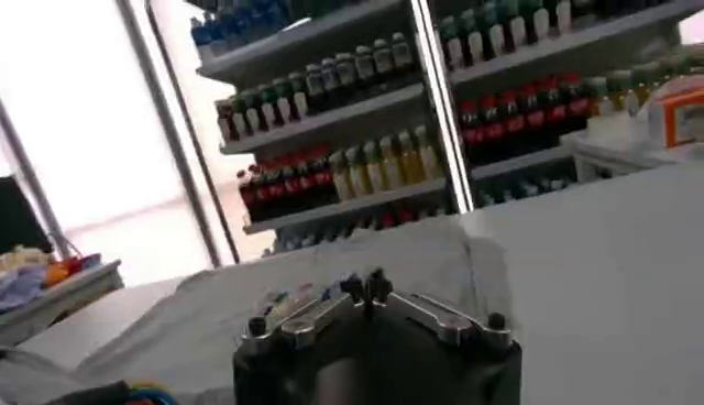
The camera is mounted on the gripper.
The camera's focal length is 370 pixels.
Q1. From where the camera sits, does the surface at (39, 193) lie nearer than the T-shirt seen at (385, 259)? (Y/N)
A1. N

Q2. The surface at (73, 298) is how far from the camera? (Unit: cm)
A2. Around 117.3 cm

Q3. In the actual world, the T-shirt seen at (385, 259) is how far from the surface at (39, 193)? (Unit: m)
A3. Around 3.136 m

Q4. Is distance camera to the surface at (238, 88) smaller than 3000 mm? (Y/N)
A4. Y

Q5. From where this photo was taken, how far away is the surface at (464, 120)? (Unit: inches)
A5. Around 53.0 in

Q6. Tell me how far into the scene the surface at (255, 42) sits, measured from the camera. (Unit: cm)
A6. Around 142.8 cm

